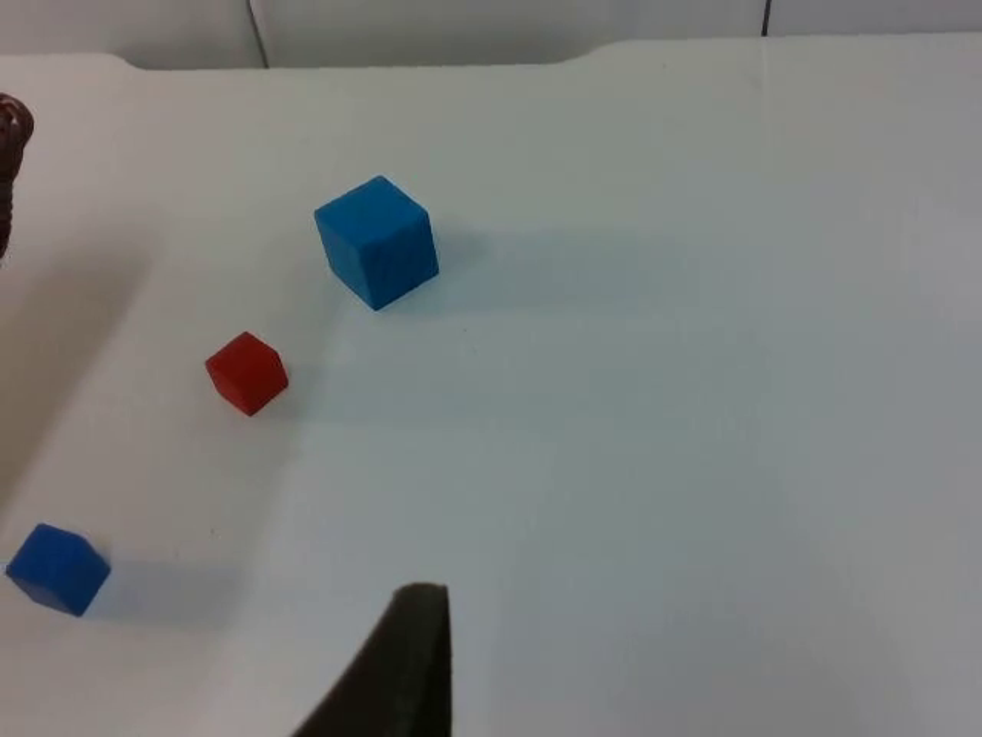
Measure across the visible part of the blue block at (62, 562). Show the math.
Real size ≈ 3.8 cm
Edge pixels: (37, 602), (81, 535)
Apparent size = √((81 − 37)² + (602 − 535)²) = 80 px
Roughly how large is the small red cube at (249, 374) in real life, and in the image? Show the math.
Real size ≈ 3.8 cm
Edge pixels: (225, 346), (271, 400)
Apparent size = √((271 − 225)² + (400 − 346)²) = 71 px
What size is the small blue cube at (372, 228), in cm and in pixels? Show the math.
Real size ≈ 6.8 cm
Edge pixels: (351, 190), (408, 292)
Apparent size = √((408 − 351)² + (292 − 190)²) = 117 px
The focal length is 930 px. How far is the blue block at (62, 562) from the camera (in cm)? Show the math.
Distance = focal length × real size / apparent size = 930 × 3.8 / 80 = 44.2 cm
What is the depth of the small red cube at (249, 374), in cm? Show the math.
Distance = focal length × real size / apparent size = 930 × 3.8 / 71 = 49.8 cm
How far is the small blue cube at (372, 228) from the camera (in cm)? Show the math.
Distance = focal length × real size / apparent size = 930 × 6.8 / 117 = 54.1 cm
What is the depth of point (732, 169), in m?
0.613
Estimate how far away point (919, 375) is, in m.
0.490
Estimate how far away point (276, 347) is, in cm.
54.8
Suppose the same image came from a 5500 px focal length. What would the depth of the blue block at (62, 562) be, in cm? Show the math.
Distance = focal length × real size / apparent size = 5500 × 3.8 / 80 = 261.2 cm
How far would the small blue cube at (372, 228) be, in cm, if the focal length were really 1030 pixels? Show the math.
Distance = focal length × real size / apparent size = 1030 × 6.8 / 117 = 59.9 cm
